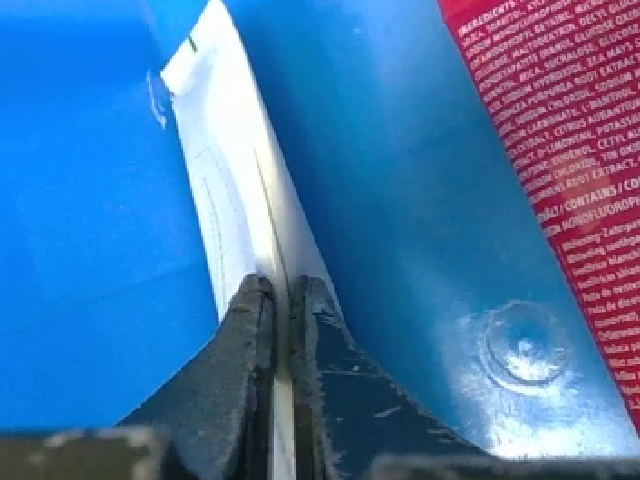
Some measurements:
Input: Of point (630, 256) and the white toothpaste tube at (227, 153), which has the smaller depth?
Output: Point (630, 256)
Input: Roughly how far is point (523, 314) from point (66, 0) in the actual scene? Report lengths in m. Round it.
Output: ~0.12 metres
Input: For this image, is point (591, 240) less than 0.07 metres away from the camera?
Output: No
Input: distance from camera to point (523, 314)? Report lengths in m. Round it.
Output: ~0.15 metres
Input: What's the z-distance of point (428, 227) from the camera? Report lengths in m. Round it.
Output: ~0.16 metres
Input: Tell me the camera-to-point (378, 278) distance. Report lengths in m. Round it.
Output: ~0.17 metres
